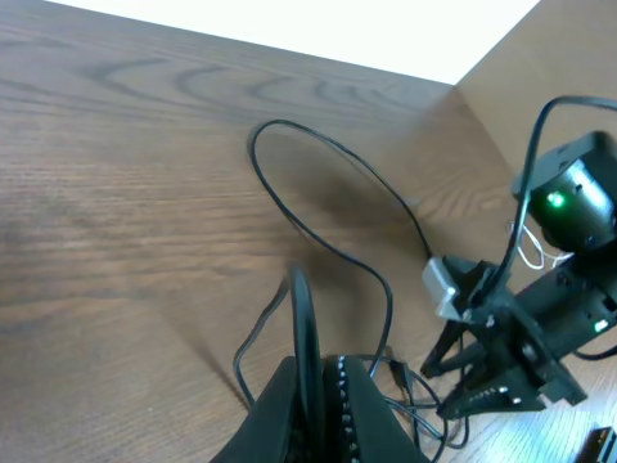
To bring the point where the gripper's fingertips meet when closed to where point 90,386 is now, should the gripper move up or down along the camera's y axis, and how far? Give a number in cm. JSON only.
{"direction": "down", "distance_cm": 7.4}

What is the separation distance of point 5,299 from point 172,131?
0.235 metres

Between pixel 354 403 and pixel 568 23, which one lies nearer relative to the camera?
pixel 354 403

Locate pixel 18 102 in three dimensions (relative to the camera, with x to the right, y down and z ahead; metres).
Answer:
(-0.257, -0.115, 0.375)

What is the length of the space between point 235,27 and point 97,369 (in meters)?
0.497

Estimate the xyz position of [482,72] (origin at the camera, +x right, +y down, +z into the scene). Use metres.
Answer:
(0.435, -0.396, 1.024)

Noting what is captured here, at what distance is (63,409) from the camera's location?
0.911ft

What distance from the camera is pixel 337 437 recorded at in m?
0.078

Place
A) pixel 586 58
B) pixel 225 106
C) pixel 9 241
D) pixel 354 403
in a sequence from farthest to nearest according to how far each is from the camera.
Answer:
pixel 586 58, pixel 225 106, pixel 9 241, pixel 354 403

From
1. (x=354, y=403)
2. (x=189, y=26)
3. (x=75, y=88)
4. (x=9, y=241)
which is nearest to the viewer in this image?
(x=354, y=403)

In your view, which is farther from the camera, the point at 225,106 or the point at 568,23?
the point at 568,23

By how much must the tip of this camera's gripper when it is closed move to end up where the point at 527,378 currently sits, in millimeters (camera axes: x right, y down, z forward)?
(153, 71, 194)

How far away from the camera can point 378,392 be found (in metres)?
0.074

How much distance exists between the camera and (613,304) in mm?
285

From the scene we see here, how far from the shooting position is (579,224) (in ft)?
0.887

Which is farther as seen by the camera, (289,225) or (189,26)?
(189,26)

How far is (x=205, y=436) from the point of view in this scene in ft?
1.036

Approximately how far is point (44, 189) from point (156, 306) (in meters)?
0.132

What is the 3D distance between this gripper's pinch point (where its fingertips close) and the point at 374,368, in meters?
0.366

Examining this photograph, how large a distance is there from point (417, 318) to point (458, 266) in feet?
0.814

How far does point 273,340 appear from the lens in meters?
0.393

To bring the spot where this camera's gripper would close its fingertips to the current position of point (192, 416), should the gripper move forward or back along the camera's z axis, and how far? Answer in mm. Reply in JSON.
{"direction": "forward", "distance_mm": 224}

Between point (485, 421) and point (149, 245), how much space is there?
1.421 ft

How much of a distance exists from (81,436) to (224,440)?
0.099 m

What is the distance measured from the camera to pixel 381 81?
83.5cm

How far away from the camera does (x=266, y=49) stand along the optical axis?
0.655 m

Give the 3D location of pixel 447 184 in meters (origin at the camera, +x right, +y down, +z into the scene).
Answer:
(0.259, -0.087, 0.766)
